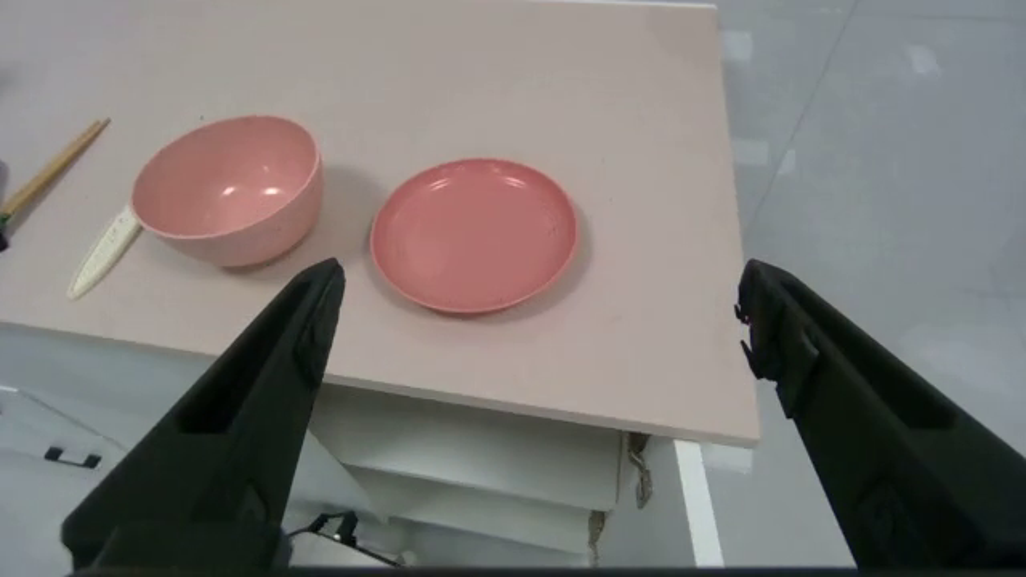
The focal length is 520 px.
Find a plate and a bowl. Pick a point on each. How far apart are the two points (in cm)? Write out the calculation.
Plate: at (475, 223), depth ~ 45.2 cm
Bowl: at (230, 185), depth ~ 46.4 cm
Gap across the image ~ 22.3 cm
Depth gap = 46.4 - 45.2 = 1.2 cm
Distance = sqrt(gap across the image**2 + depth gap**2) = sqrt(22.3**2 + 1.2**2) = 22.3 cm
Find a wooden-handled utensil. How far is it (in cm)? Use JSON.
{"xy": [34, 186], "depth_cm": 50.9}
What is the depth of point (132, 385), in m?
0.532
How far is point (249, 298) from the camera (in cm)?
41.8
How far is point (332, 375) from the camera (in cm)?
37.4
